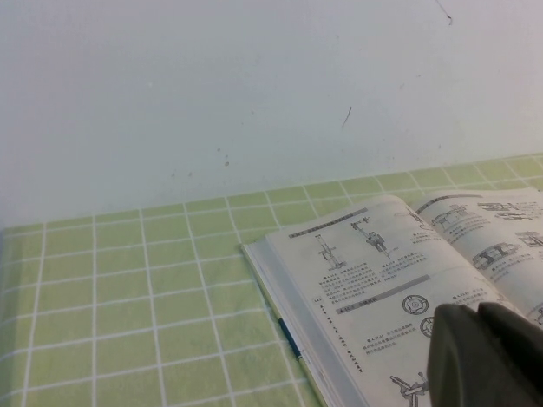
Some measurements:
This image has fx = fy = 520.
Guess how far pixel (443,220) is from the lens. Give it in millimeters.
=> Somewhere near 567 mm.
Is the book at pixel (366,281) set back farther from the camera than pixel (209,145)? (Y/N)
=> N
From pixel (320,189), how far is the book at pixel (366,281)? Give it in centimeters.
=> Around 19.4 cm.
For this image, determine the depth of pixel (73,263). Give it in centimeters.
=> It's 50.3 cm away.
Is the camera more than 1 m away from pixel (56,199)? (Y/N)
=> N
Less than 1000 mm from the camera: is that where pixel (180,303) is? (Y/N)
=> Y
